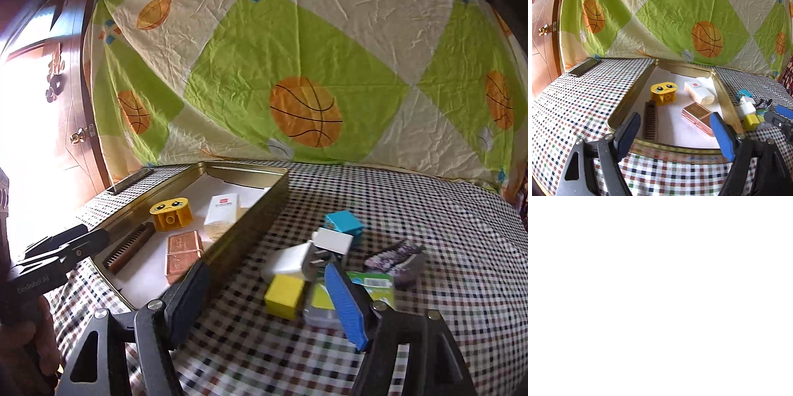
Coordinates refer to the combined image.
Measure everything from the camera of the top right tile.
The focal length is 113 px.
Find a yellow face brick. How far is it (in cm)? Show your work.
Location: (663, 91)
Edge pixels: (650, 96), (675, 91)
Size in the image = sqrt((675 - 650)^2 + (96 - 91)^2) = 25 px
True size ≈ 5.5 cm
Distance = focal length * true size / size in the image = 113 * 5.5 / 25 = 24.9 cm
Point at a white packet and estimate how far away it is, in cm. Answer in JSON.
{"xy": [699, 93], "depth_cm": 25.4}
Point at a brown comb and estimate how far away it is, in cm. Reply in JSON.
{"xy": [651, 120], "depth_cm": 17.4}
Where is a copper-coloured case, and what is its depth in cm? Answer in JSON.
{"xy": [699, 117], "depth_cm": 19.5}
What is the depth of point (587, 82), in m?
0.268
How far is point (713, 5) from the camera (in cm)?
35.9
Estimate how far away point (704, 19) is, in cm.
39.1
